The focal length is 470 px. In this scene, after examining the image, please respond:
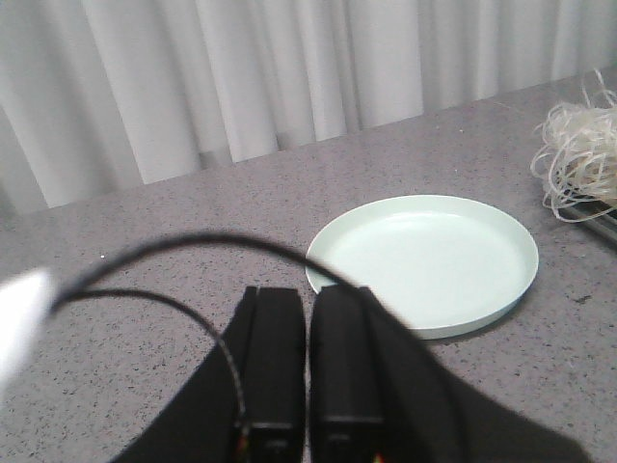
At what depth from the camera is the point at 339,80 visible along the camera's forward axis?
0.709 meters

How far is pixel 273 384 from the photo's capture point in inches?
3.10

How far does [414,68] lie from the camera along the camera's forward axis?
0.702 metres

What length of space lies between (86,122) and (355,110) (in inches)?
15.65

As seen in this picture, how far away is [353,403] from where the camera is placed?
3.09 inches

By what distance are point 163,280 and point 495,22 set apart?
1.947 ft

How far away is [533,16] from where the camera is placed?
73.5 cm

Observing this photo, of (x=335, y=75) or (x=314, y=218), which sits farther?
(x=335, y=75)

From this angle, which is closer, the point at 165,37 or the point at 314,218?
the point at 314,218

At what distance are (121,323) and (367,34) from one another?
507 millimetres

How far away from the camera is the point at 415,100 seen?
2.376 ft

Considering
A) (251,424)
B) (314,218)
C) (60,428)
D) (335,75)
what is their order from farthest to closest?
(335,75)
(314,218)
(60,428)
(251,424)

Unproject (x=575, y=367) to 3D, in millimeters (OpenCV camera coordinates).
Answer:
(166, 99, 298)

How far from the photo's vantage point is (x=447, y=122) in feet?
2.348

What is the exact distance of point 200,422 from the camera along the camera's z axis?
0.066 meters

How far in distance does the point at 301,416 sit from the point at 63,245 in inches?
22.68

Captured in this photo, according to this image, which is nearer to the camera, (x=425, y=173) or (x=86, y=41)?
(x=425, y=173)

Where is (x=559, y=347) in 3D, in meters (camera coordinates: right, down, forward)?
(0.165, 0.090, 0.314)

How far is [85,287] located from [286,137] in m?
0.392

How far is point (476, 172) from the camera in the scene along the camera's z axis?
55.6 centimetres

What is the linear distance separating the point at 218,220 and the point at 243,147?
181 millimetres

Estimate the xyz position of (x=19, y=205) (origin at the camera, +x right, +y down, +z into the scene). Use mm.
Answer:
(-416, -6, 686)

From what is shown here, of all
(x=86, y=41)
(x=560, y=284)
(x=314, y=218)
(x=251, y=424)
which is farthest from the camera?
(x=86, y=41)
